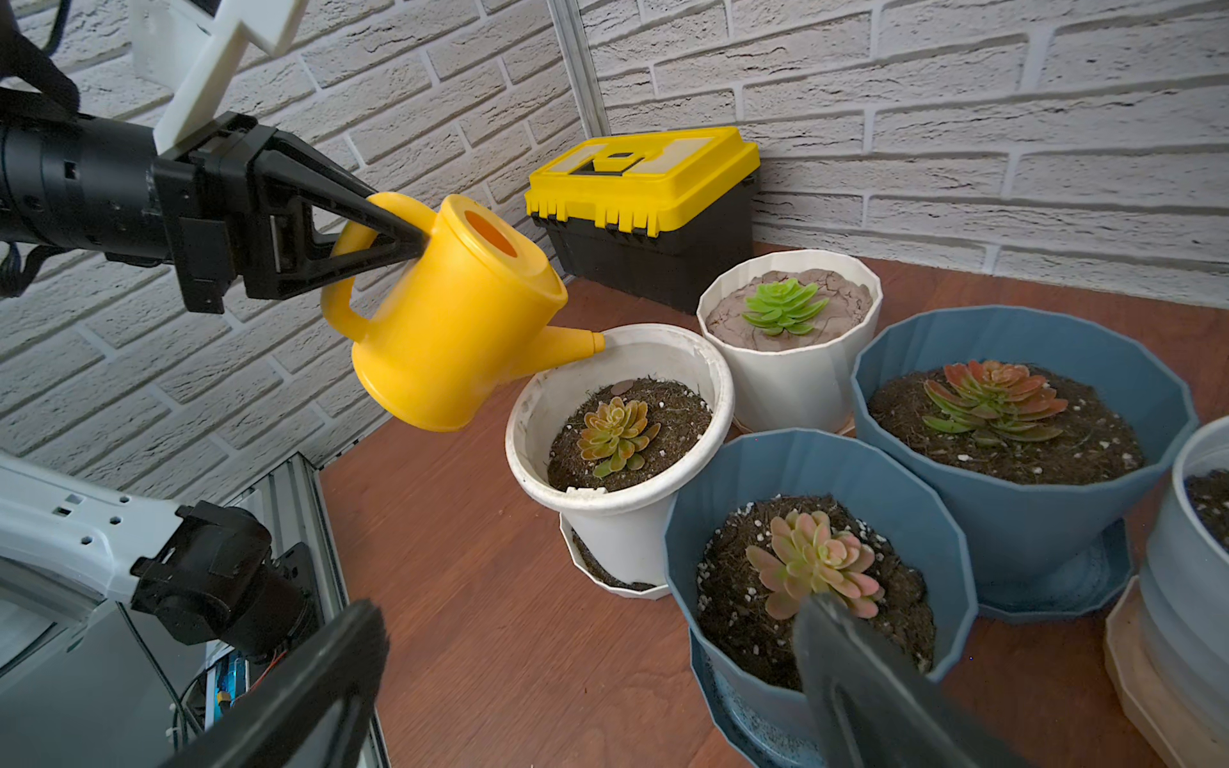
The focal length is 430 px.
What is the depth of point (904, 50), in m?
0.445
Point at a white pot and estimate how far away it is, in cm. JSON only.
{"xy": [616, 521], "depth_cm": 27.6}
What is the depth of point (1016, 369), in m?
0.253
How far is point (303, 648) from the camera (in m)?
0.082
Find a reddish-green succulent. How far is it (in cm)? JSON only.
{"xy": [1000, 401], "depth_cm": 24.6}
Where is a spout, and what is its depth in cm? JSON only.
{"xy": [561, 345], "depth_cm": 33.7}
